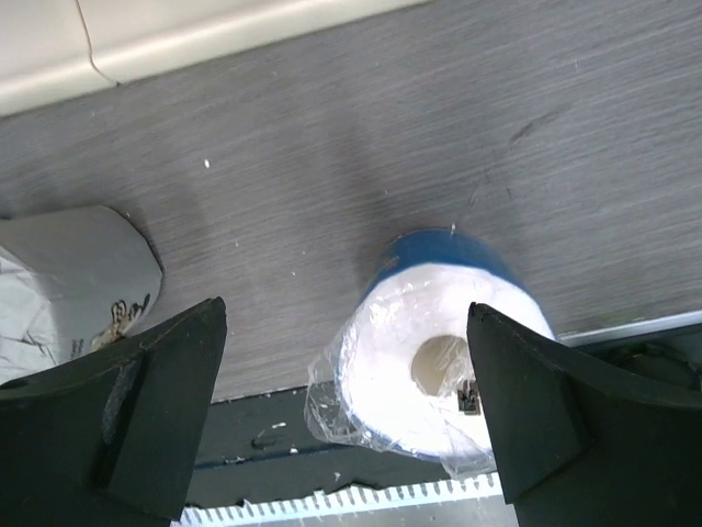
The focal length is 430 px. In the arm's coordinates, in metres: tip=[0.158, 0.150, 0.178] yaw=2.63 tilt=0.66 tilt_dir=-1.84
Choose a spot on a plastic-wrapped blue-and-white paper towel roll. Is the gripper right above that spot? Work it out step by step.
Plastic-wrapped blue-and-white paper towel roll: at (398, 367)
Going straight down, the gripper lands at: (392, 234)
Offset right in the image ≈ 0.016 m
Offset up in the image ≈ -0.048 m
Image right, in the arm's axes = (cos(yaw), sin(yaw)) = (cos(2.63), sin(2.63)) = (-0.872, 0.490)
Image up, in the arm's axes = (-sin(yaw), cos(yaw)) = (-0.490, -0.872)
Move = offset right × image right + offset up × image up = 0.016 × (-0.872, 0.490) + (-0.048) × (-0.490, -0.872) = (0.010, 0.050) m
Target = tip + move = (0.158, 0.150) + (0.010, 0.050) = (0.168, 0.200) m
Distance to move = √(0.010² + 0.050²) = 0.051 m
Lined up (within 0.02 m)? 0.051 ≥ 0.02, so no
